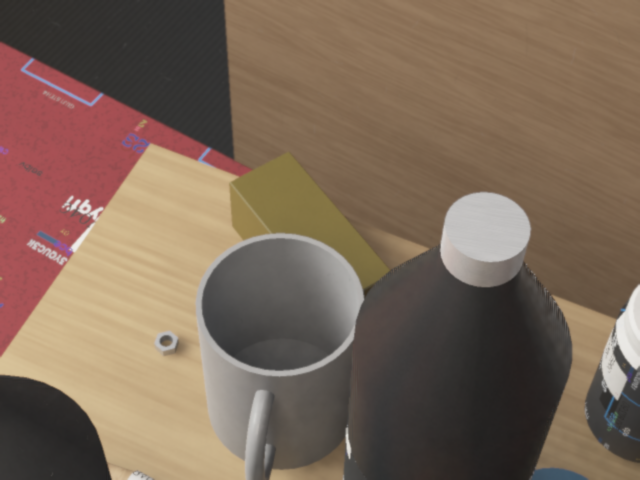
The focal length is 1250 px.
the nut at (163,338) to the mug at (278,329) dist:
7.2 cm
the bottle at (458,357) depth from viewpoint:
46.2 cm
est. distance the bottle at (458,357) to pixel (241,244):
23.8 cm
which nearer pixel (254,110) or pixel (570,357):
pixel (570,357)
